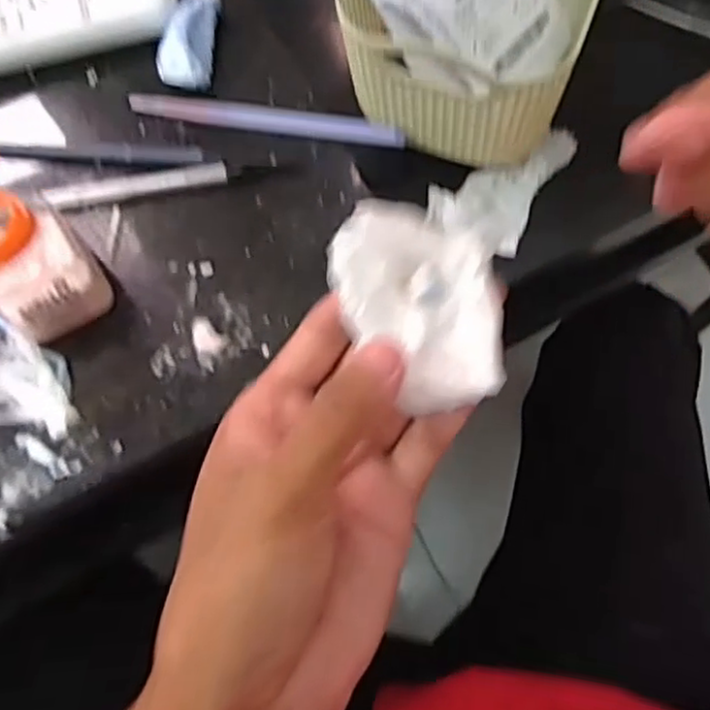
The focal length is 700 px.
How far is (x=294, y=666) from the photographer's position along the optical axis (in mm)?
205

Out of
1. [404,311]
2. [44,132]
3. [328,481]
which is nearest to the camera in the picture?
[328,481]

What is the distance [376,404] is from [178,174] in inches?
7.55

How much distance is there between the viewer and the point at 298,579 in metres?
0.198

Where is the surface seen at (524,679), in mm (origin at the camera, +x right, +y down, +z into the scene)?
(120, 226, 497)

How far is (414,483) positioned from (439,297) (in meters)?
0.064

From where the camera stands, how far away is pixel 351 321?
23.4 cm

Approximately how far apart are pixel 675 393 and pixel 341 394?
49.3 cm

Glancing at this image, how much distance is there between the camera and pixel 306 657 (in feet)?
0.687

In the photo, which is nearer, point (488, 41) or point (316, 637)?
point (316, 637)

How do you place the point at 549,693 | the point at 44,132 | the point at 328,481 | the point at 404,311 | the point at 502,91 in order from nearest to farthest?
the point at 328,481 < the point at 404,311 < the point at 502,91 < the point at 549,693 < the point at 44,132

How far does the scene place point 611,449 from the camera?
24.49 inches

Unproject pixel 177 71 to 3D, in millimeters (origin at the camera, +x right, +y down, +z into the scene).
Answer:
(-87, -142, 350)

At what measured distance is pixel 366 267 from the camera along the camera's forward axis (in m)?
0.228

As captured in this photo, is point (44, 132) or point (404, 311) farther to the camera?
point (44, 132)

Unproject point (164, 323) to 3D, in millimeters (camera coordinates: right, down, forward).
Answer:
(-87, -15, 331)

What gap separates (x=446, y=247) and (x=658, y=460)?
0.453 metres

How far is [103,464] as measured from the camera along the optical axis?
0.313 metres

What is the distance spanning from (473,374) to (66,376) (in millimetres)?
193

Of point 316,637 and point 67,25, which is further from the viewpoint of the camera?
point 67,25

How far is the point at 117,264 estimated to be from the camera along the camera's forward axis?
1.115 feet

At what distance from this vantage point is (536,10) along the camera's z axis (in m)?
0.355
